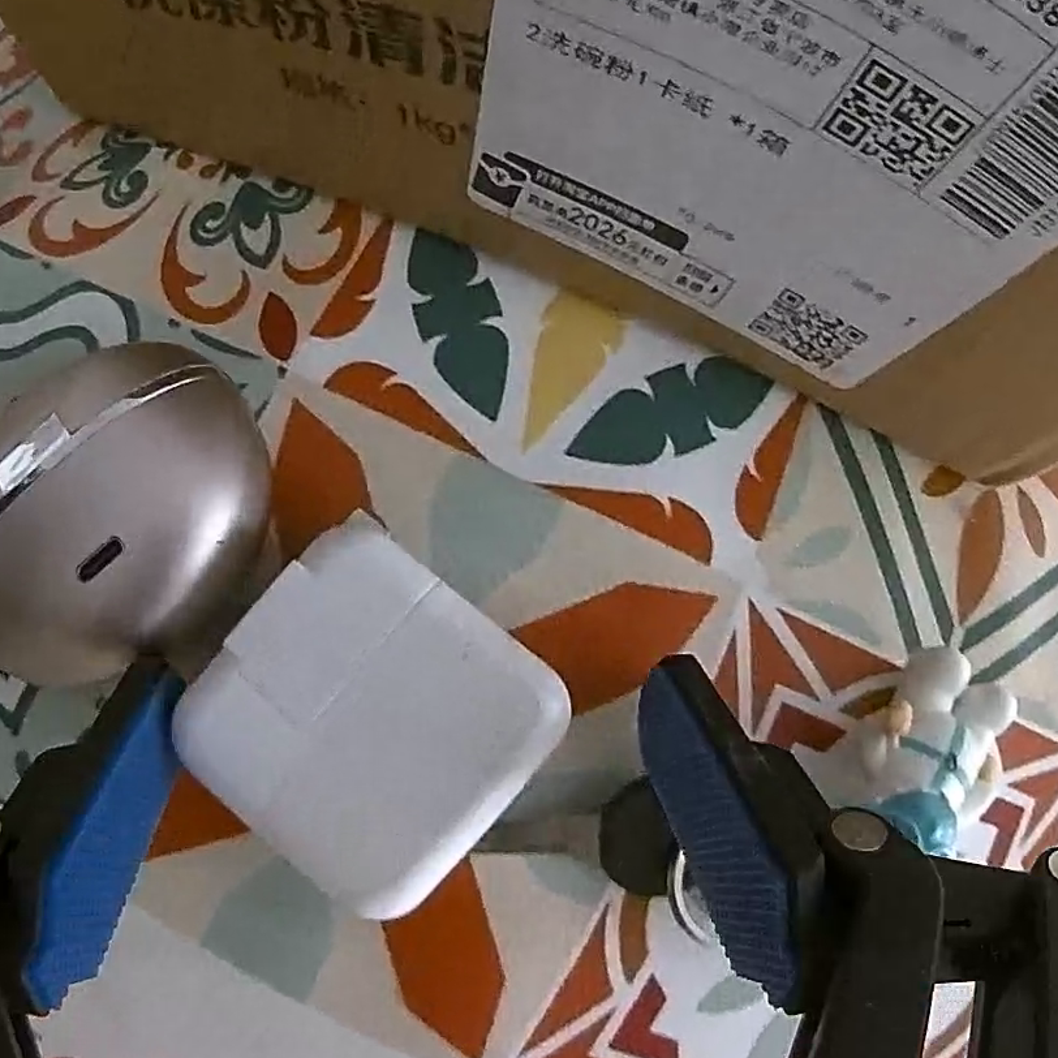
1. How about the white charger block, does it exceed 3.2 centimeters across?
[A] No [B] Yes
B
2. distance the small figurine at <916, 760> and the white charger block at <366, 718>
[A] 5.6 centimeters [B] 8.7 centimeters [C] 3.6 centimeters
B
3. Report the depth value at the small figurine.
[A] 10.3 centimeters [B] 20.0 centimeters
A
